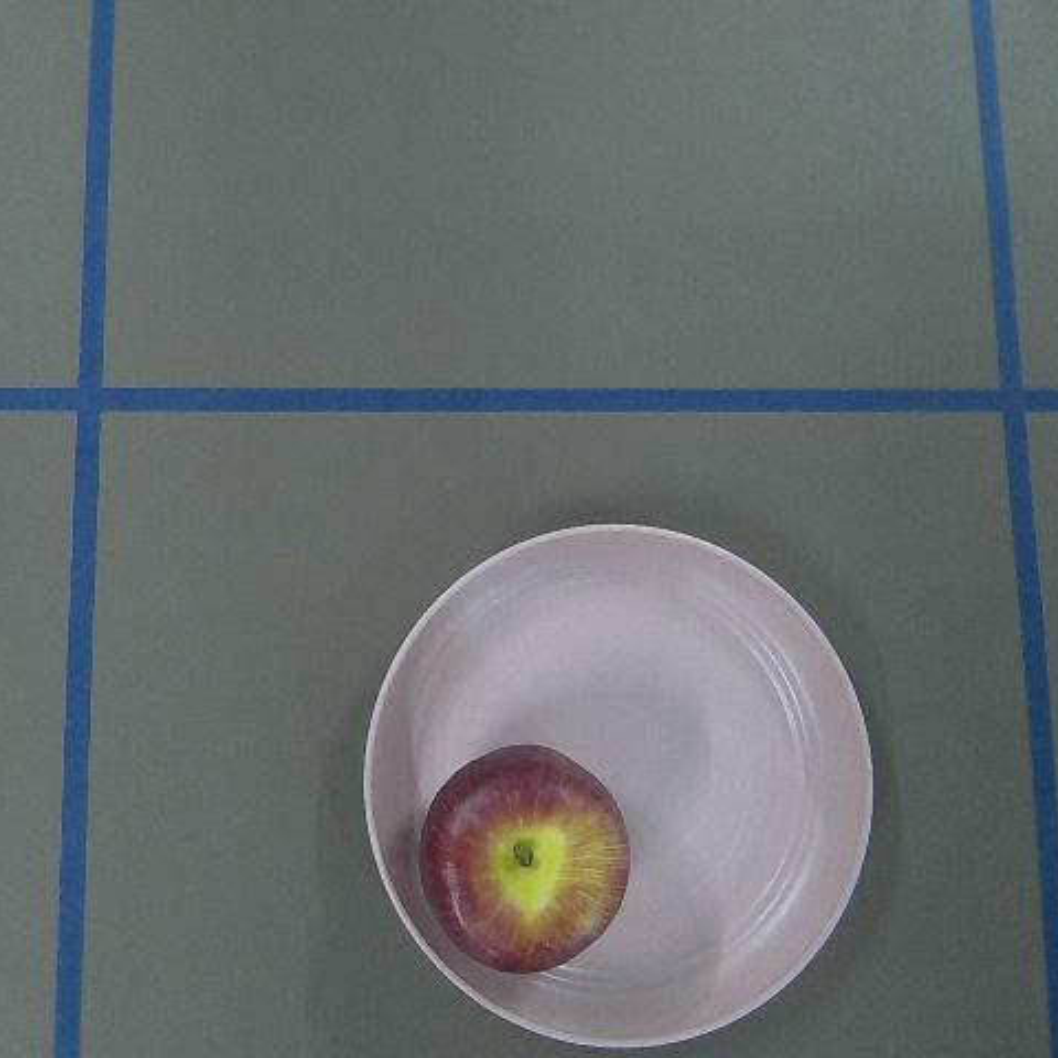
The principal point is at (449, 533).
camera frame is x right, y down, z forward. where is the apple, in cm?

(2.6, 11.1, 35.3)

